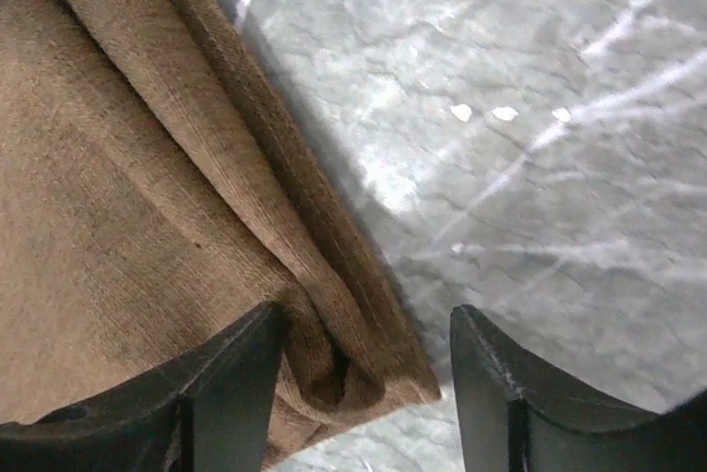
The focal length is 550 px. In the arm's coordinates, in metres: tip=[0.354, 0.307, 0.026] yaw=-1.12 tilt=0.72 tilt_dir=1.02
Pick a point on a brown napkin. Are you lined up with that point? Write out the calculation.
Brown napkin: at (89, 201)
Where the gripper would land if lowered straight down: (379, 305)
Gap right in the image ≈ -0.104 m
Gap up in the image ≈ 0.022 m
Image right, in the arm's axes = (cos(yaw), sin(yaw)) = (cos(-1.12), sin(-1.12)) = (0.436, -0.900)
Image up, in the arm's axes = (-sin(yaw), cos(yaw)) = (0.900, 0.436)
Move = gap right * image right + gap up * image up = -0.104 * (0.436, -0.900) + 0.022 * (0.900, 0.436) = (-0.026, 0.103) m
Goal = tip + move = (0.354, 0.307) + (-0.026, 0.103) = (0.328, 0.410) m
Distance to move = sqrt((-0.026)^2 + 0.103^2) = 0.106 m
Lined up (within 0.02 m)? 0.106 >= 0.02, so no
